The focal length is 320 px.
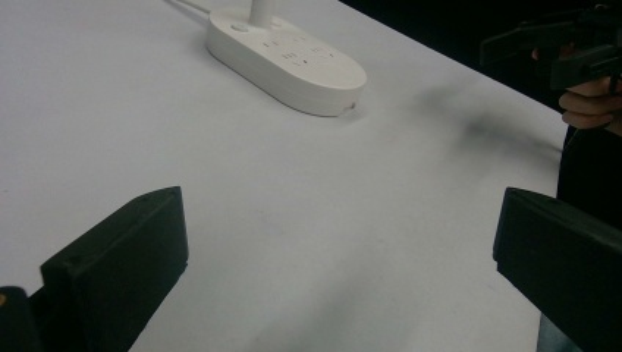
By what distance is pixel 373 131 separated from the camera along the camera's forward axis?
29.9 cm

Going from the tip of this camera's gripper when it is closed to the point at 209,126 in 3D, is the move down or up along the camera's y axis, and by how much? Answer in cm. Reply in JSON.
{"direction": "up", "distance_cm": 4.4}

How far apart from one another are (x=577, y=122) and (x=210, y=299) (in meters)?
0.38

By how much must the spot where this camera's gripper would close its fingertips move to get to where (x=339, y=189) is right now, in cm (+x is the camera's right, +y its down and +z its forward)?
(1.1, 0.2, 11.4)

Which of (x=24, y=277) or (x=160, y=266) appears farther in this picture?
(x=24, y=277)

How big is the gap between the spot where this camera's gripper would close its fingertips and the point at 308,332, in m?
0.08

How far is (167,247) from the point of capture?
7.6cm

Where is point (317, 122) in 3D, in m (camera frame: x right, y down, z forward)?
(0.006, -0.048, 0.282)

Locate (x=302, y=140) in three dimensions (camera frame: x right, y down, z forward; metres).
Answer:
(-0.007, -0.029, 0.258)

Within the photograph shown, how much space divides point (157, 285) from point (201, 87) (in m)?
0.23

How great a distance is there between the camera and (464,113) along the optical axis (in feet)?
1.27

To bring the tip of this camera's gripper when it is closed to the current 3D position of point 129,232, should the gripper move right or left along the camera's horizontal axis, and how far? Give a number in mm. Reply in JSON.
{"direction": "left", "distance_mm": 46}

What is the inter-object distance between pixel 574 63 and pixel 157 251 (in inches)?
11.58

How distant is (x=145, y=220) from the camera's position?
0.226 ft

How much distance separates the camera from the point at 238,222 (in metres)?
0.18

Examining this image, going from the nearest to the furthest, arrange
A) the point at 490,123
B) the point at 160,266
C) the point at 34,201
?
the point at 160,266 < the point at 34,201 < the point at 490,123

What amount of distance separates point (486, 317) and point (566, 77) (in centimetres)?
18.8

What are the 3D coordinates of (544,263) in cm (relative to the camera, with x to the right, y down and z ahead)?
(5.4, 2.0, 7.3)

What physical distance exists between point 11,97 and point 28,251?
124mm

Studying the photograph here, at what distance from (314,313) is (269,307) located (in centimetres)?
2.3

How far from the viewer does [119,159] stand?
192mm

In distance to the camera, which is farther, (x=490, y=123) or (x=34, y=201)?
(x=490, y=123)

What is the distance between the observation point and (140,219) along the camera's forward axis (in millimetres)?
69

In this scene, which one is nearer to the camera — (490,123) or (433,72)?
(490,123)

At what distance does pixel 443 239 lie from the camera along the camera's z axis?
22.1 centimetres

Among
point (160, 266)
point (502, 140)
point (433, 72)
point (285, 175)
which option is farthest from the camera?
point (433, 72)

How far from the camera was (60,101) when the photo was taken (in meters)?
0.21
